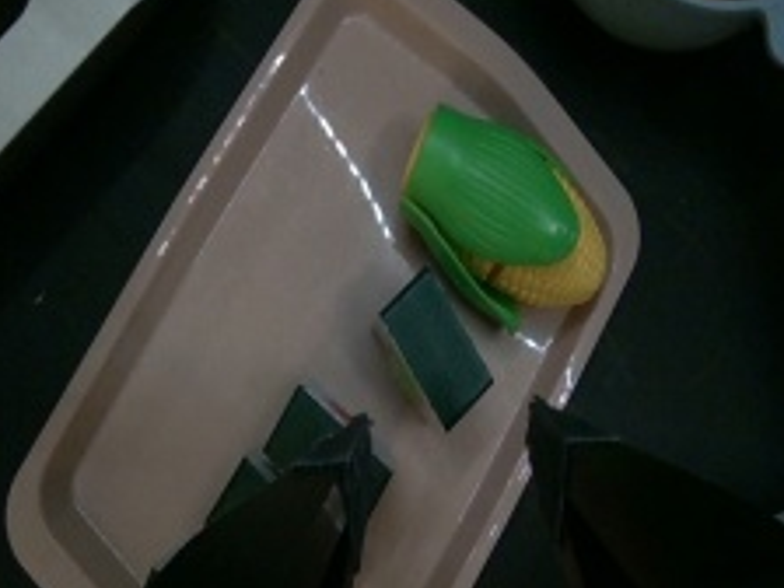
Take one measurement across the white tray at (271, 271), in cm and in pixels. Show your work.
Actual size: about 15.3 cm
Opposite edges: (143, 255), (526, 474)
Size in the image = sqrt((526 - 143)^2 + (474 - 255)^2) = 441 px
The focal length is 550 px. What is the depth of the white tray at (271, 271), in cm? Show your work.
Depth = focal length * actual size / size in the image = 550 * 15.3 / 441 = 19.1 cm
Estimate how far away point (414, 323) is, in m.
0.178
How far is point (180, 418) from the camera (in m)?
0.203
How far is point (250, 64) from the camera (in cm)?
21.3
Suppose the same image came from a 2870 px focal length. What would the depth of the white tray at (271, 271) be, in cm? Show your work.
Depth = focal length * actual size / size in the image = 2870 * 15.3 / 441 = 99.6 cm
